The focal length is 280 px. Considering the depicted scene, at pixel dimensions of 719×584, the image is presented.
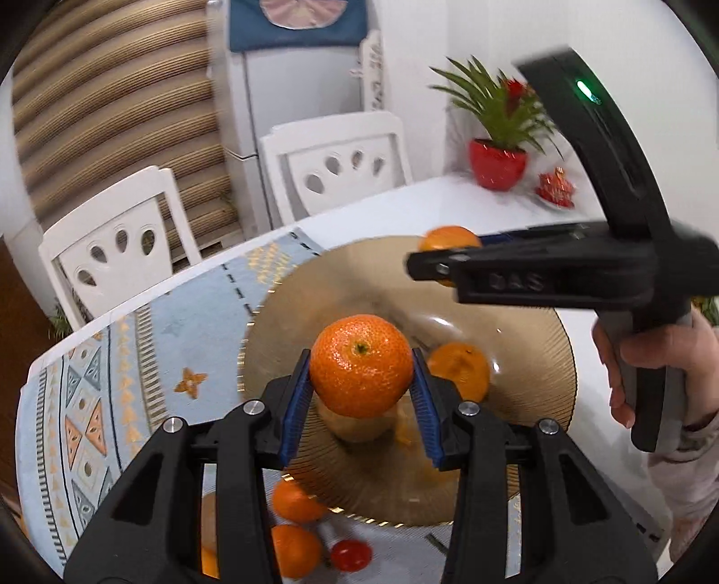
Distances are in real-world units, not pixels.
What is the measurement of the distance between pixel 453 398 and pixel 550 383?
0.542 feet

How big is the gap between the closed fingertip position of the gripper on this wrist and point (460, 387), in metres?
0.11

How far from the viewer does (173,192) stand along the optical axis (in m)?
0.43

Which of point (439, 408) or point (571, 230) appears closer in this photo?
point (439, 408)

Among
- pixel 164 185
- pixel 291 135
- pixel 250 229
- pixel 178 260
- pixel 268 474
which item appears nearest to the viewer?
pixel 268 474

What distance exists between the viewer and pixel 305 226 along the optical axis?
47.6cm

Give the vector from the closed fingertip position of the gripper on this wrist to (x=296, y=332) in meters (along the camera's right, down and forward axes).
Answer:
(-0.059, 0.006, 0.124)

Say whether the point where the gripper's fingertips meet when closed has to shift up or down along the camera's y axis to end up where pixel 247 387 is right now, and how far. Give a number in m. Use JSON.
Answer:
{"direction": "down", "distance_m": 0.036}

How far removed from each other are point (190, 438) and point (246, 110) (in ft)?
3.34

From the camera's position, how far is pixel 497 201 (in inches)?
22.19

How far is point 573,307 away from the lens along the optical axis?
7.4 cm

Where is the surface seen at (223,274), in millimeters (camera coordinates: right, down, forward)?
(-206, -21, 385)

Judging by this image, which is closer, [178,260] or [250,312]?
[250,312]

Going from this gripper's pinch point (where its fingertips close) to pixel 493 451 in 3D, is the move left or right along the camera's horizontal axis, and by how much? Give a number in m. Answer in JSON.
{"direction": "right", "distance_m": 0.036}

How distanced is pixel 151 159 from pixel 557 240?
5.578 ft

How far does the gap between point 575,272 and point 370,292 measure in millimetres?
246

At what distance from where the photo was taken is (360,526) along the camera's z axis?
154mm

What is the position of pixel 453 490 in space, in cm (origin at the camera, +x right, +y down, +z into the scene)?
(6.8, 14.6, 15.3)

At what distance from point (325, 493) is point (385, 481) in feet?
0.22

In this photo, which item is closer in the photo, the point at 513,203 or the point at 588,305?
the point at 588,305

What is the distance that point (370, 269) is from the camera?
1.002 feet

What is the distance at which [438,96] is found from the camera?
552mm

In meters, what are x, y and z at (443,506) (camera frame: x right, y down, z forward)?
(0.053, 0.137, 0.130)

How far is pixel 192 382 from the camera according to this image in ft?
0.82

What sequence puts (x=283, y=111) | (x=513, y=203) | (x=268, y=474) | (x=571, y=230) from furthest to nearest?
1. (x=283, y=111)
2. (x=513, y=203)
3. (x=268, y=474)
4. (x=571, y=230)

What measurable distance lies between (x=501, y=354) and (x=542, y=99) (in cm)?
23.6

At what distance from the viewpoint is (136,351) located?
10.85 inches
